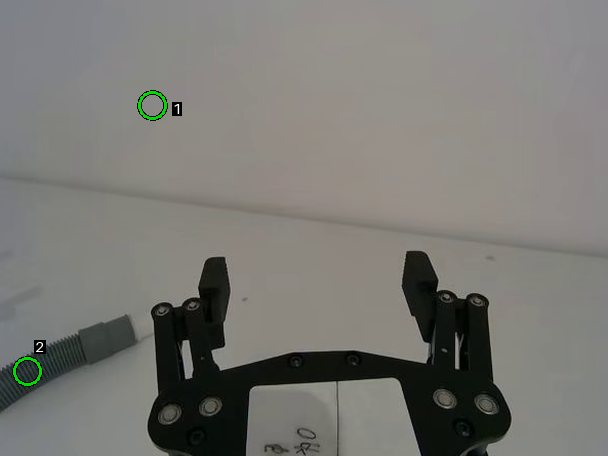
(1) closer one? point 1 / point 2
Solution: Point 2.
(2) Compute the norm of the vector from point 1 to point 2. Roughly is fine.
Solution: 303 mm.
